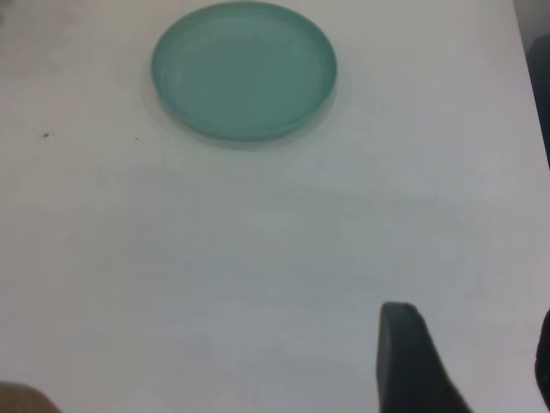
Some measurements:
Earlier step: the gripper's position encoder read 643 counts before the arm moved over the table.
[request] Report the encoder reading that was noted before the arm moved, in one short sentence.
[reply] The encoder reading was 643 counts.
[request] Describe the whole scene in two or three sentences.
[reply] A round green plate sits near the far edge of a mostly empty, pale surface. Dark gripper fingers reach in at the lower right, and a brown rounded object is partly visible in the lower left corner. There is a small dark speck on the surface to the left of the plate.
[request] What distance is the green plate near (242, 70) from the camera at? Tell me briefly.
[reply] About 58.9 cm.
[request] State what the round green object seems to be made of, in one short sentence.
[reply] It seems to be made of plastic.
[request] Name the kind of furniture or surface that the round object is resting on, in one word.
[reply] Table
